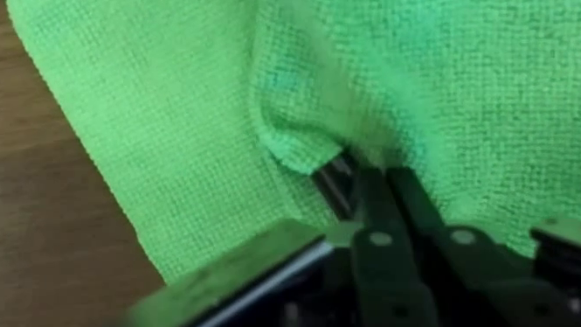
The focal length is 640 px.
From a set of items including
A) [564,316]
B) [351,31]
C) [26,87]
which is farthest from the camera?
[26,87]

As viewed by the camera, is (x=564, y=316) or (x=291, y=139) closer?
(x=564, y=316)

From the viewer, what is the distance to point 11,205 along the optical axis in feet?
0.661

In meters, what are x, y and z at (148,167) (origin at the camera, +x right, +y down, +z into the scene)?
(-0.042, 0.001, 0.188)

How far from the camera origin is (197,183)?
186 millimetres

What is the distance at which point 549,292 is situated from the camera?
0.354 feet

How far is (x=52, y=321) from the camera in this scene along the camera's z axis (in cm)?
21.1

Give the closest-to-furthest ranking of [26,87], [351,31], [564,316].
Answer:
[564,316], [351,31], [26,87]

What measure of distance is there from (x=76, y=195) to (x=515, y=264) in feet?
0.433

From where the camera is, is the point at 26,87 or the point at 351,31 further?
the point at 26,87

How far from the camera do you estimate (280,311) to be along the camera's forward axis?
0.109 meters

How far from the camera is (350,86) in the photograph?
161mm

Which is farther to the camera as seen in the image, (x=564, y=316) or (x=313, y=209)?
(x=313, y=209)

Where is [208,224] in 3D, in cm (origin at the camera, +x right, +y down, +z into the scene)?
(-2.4, 1.8, 18.9)

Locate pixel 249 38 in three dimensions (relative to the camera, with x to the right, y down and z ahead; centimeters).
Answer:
(-1.1, -3.4, 17.4)

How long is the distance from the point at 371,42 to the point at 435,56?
0.062ft

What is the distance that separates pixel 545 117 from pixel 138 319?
120mm

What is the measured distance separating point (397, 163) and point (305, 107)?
0.028m

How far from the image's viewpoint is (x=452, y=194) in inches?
6.99

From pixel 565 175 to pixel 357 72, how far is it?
0.209 ft

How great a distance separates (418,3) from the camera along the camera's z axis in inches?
6.34

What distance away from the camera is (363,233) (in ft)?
0.449

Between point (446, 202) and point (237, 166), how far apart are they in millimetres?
59
